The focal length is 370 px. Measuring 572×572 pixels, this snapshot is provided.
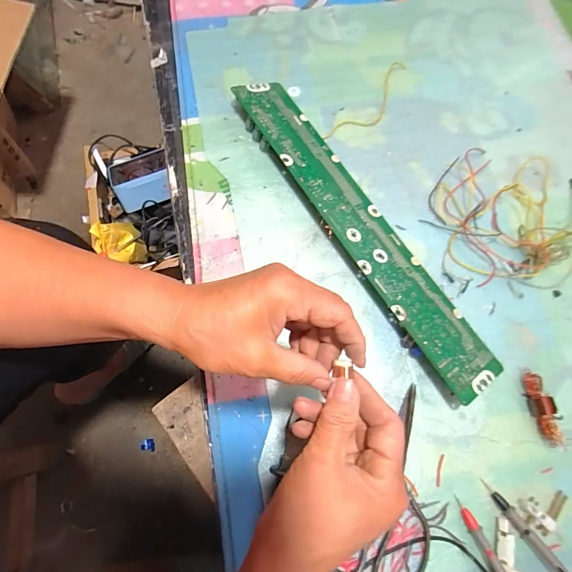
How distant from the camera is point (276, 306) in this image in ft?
0.729

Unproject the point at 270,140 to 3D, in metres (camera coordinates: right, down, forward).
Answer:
(-0.021, -0.198, 0.499)

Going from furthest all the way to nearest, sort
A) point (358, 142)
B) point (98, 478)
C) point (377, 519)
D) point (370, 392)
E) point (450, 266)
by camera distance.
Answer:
point (98, 478), point (358, 142), point (450, 266), point (370, 392), point (377, 519)

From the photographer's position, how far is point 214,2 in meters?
0.627

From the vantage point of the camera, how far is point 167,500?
2.066 feet

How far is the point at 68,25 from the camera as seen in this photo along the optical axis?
98.9 cm

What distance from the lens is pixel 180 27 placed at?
605 millimetres

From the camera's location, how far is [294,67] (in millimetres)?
585

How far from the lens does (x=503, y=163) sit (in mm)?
534

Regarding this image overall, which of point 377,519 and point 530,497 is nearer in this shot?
point 377,519

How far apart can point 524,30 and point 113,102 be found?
88.1 centimetres

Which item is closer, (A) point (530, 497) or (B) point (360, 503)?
(B) point (360, 503)

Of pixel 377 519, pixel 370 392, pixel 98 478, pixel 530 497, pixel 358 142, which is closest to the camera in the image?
pixel 377 519

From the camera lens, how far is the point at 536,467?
1.332ft

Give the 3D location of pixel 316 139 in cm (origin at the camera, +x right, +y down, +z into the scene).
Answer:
(4.3, -21.0, 52.9)

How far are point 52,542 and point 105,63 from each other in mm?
1060

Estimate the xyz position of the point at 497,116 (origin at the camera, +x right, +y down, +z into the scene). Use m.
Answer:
(0.320, -0.257, 0.559)

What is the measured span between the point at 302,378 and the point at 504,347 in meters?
0.332

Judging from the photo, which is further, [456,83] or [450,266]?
[456,83]

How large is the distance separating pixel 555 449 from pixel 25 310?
0.530 m

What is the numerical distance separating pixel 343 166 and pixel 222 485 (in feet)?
1.402

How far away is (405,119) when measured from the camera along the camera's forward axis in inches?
21.82

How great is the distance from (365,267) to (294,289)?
24.0 centimetres
